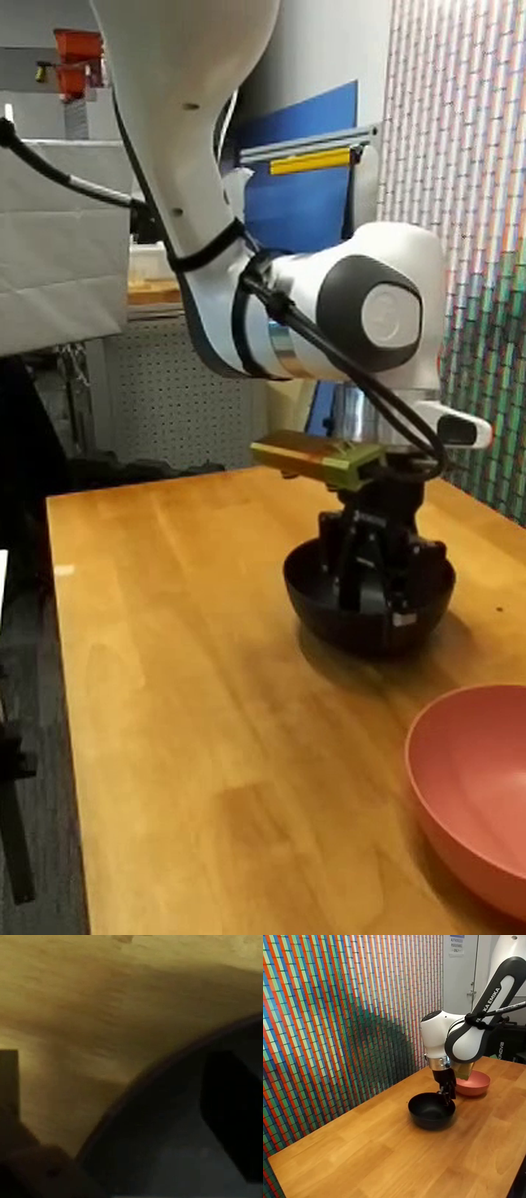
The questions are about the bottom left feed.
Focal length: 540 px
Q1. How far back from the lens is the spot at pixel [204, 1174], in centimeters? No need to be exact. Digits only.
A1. 22

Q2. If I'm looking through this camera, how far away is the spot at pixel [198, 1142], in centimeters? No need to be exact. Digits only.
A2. 22

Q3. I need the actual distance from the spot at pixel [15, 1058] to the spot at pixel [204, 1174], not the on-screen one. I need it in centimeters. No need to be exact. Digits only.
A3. 10

